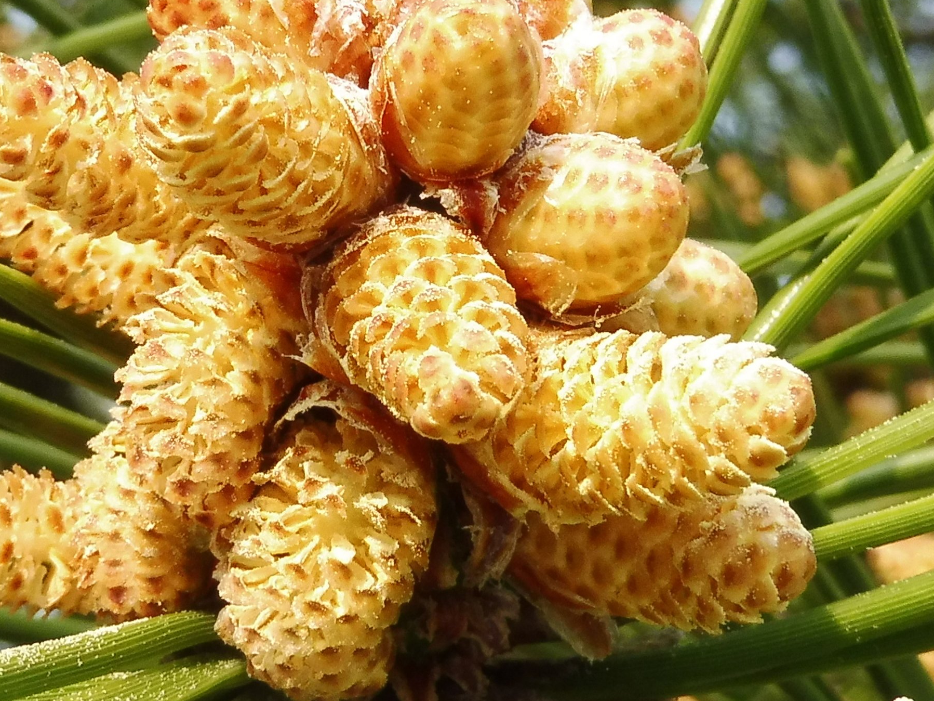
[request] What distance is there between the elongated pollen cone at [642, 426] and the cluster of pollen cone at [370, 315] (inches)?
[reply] 0.5 inches.
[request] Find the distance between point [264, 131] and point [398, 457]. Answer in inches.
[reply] 0.6 inches.
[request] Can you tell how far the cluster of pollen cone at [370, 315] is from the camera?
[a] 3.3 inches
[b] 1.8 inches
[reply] a
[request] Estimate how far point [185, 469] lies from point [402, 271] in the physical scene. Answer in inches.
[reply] 0.5 inches.
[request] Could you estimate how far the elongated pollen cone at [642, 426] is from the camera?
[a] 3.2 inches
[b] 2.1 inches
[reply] a
